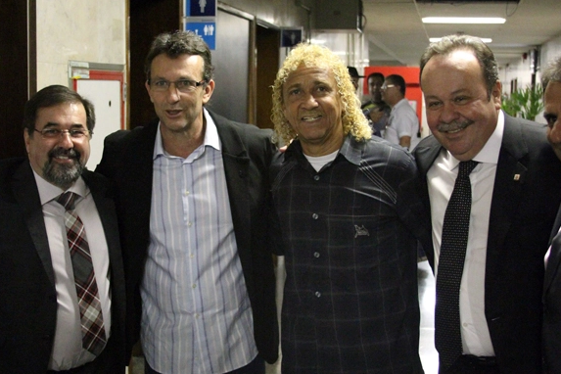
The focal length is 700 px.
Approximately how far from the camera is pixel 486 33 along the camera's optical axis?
15456 mm

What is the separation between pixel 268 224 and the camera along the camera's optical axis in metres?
2.44

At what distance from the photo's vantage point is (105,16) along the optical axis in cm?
337

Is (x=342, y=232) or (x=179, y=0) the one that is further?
(x=179, y=0)

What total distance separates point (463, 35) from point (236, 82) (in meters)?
4.01

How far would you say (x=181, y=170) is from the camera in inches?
94.1

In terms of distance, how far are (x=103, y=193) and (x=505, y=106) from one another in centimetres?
887

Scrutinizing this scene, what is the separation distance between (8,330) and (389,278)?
1.15 meters

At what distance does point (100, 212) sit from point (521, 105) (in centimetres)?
861

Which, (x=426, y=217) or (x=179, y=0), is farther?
(x=179, y=0)

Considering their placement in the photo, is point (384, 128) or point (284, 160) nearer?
point (284, 160)

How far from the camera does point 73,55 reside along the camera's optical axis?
3.12m

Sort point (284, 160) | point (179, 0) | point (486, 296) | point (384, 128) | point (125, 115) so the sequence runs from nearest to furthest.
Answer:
1. point (486, 296)
2. point (284, 160)
3. point (125, 115)
4. point (179, 0)
5. point (384, 128)

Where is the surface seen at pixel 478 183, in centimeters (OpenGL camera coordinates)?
(58, 1, -208)

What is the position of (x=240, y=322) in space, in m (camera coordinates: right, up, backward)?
(-0.14, -0.46, -2.39)

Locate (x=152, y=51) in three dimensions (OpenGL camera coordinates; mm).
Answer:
(-442, 468, -2426)

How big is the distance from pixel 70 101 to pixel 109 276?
581 mm

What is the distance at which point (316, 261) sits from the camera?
216 centimetres

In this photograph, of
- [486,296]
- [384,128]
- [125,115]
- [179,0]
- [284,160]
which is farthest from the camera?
[384,128]

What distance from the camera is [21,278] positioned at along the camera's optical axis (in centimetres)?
207

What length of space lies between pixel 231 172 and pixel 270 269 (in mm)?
376

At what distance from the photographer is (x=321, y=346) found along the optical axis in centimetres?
216

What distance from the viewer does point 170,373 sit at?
233 centimetres
